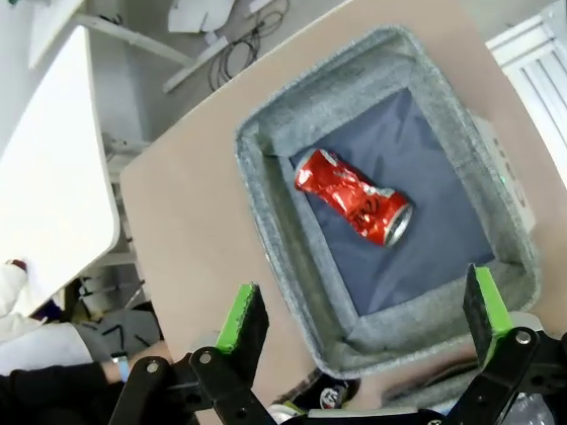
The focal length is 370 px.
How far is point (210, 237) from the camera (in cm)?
50.0
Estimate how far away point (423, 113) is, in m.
0.365
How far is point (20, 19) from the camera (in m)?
1.283
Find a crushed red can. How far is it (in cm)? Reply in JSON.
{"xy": [380, 213], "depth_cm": 34.0}
